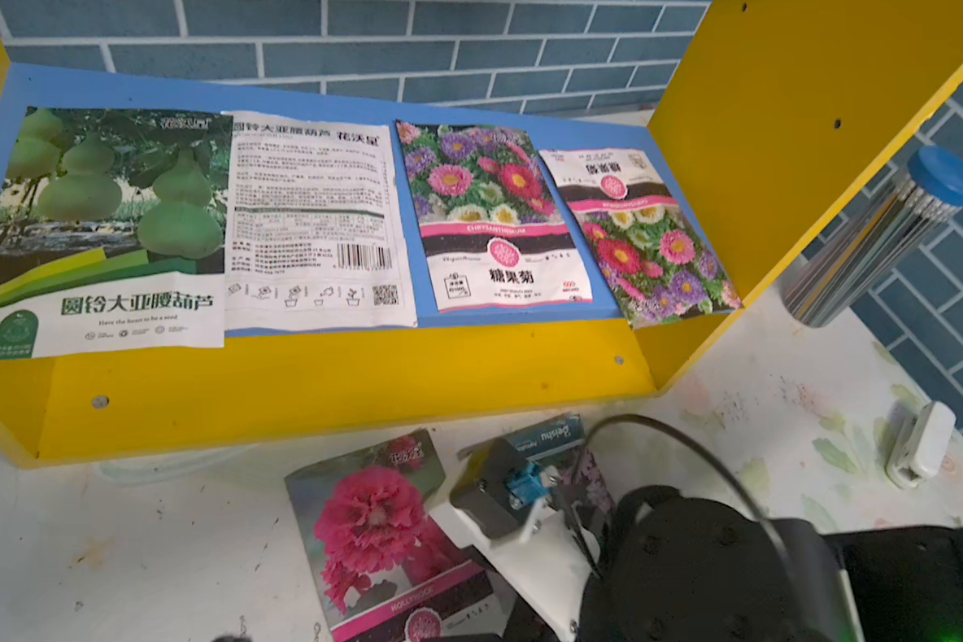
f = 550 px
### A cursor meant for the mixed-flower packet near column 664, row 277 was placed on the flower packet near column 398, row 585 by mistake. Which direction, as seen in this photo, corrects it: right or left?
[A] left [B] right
[B] right

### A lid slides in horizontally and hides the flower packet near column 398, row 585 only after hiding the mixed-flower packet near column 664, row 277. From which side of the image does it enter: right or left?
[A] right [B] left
[A] right

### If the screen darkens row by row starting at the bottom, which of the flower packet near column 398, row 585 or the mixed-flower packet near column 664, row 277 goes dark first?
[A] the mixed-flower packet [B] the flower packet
[B] the flower packet

